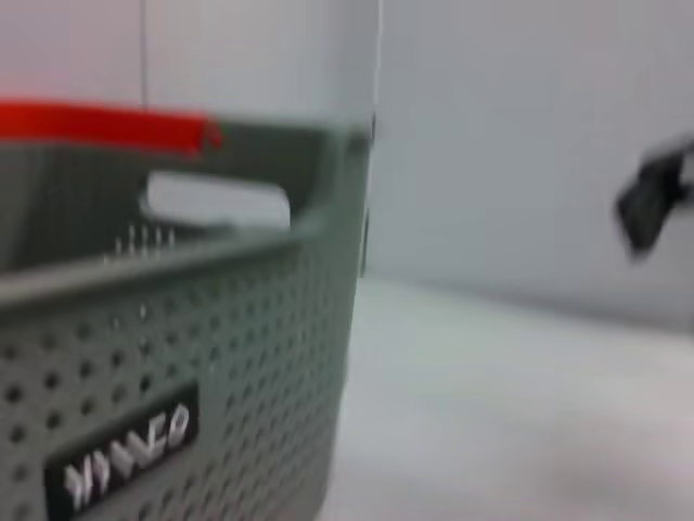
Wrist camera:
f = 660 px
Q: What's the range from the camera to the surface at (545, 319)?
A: 74 centimeters
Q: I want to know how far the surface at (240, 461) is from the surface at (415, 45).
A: 65 centimeters
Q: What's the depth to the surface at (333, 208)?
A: 27 centimeters
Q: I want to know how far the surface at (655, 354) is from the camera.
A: 65 centimeters
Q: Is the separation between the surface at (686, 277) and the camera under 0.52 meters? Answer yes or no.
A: No
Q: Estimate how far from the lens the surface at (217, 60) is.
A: 57 centimeters
